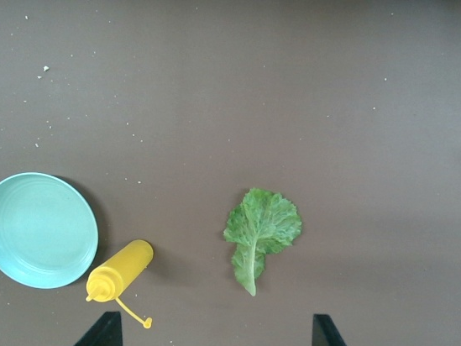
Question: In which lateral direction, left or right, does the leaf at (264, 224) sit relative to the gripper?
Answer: Should be right.

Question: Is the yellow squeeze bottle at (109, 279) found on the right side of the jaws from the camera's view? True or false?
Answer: false

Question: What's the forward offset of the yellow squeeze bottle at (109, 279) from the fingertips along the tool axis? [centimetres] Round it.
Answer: 24 cm or so.

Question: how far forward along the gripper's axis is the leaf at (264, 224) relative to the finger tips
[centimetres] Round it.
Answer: The leaf at (264, 224) is 36 cm ahead.

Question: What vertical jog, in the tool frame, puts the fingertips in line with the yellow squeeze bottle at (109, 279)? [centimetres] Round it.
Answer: You'd move 6 cm down.

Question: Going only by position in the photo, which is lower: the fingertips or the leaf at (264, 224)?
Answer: The fingertips are lower in the photo.

